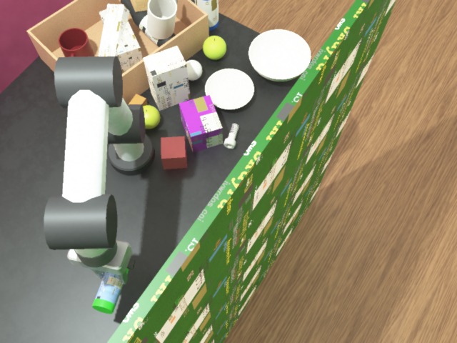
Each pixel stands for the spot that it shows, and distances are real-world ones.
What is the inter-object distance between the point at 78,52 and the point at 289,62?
0.605 metres

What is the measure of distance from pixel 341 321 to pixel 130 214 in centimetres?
112.3

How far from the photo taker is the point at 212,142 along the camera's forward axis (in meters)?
1.335

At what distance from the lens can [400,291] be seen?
205.4cm

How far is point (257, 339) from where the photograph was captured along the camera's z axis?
1.970 m

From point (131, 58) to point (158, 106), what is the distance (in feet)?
0.522

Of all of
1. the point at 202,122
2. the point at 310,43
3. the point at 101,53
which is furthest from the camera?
the point at 310,43

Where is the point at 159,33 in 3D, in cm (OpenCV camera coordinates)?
(-19.2, -38.5, 139.9)

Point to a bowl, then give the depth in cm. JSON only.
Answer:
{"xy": [229, 88], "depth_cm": 143.5}

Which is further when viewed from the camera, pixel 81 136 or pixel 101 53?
pixel 101 53

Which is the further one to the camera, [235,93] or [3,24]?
[3,24]

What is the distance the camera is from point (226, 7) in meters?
2.710

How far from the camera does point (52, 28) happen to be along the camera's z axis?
142.7 cm

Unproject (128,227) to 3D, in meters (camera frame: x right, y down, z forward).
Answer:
(-0.250, 0.140, 1.257)

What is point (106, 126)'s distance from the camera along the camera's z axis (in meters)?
0.896

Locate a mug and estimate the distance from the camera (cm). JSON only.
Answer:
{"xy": [75, 41], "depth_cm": 147.8}

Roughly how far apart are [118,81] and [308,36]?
1891mm

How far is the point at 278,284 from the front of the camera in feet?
6.772

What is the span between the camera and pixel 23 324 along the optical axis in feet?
3.788
